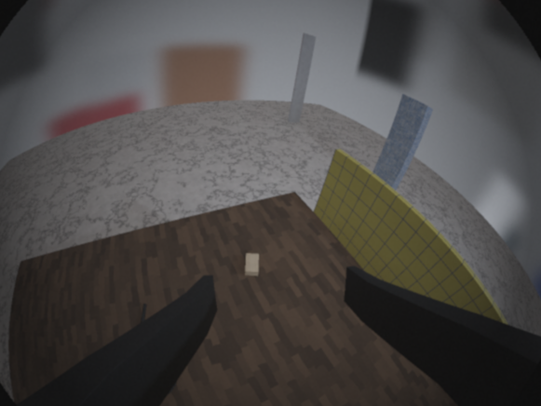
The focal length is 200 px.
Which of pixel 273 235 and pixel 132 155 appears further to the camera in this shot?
pixel 132 155

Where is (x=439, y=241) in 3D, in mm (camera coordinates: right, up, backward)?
(365, -78, -305)

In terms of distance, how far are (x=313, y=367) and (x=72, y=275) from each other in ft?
1.599

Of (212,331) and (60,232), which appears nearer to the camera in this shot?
(212,331)

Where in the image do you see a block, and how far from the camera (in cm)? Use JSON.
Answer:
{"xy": [251, 264], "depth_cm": 33.6}

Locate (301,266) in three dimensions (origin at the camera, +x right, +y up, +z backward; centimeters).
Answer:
(6.0, -12.3, -36.4)

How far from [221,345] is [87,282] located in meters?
0.290

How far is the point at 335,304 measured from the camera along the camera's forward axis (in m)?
0.309

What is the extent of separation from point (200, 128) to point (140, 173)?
1242 millimetres

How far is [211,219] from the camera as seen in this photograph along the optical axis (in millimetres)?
425

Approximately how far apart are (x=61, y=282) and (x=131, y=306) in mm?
198

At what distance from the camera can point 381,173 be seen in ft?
5.149

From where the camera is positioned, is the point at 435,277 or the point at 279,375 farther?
the point at 435,277

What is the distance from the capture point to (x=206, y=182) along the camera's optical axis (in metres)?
1.554

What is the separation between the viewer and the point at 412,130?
46.85 inches

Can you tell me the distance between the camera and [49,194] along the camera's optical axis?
1.099m

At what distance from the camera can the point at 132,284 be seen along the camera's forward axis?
10.61 inches

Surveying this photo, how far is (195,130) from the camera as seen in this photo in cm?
241.6
